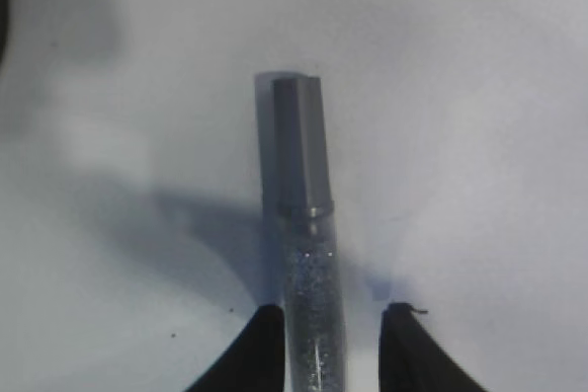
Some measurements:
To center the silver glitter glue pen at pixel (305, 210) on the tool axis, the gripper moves 0.01 meters left and 0.03 meters up.
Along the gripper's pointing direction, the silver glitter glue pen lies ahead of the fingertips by 0.01 meters.
